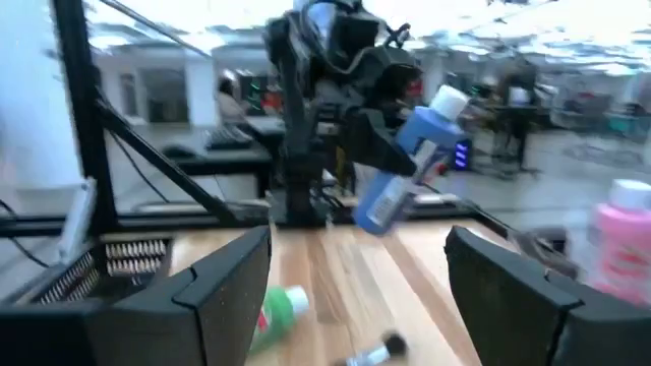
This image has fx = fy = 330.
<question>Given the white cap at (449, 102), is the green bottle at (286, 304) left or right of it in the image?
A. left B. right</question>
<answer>A.</answer>
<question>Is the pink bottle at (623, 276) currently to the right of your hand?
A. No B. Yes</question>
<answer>B.</answer>
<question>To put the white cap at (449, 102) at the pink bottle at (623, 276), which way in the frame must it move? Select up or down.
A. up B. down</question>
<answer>B.</answer>
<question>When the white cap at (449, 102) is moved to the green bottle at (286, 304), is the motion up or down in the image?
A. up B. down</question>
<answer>B.</answer>
